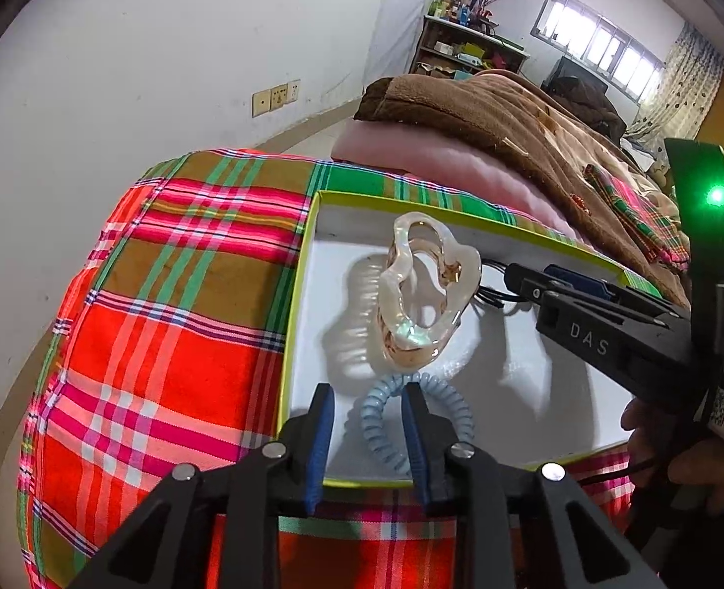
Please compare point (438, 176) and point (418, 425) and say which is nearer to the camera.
Point (418, 425).
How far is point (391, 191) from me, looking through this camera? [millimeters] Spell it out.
Two hundred twenty-nine millimetres.
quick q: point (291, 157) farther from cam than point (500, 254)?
Yes.
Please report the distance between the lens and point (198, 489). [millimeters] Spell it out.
Fifty-eight millimetres.
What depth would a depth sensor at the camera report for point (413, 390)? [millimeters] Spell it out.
One hundred eleven millimetres.
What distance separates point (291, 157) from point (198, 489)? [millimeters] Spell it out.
Two hundred forty-five millimetres.
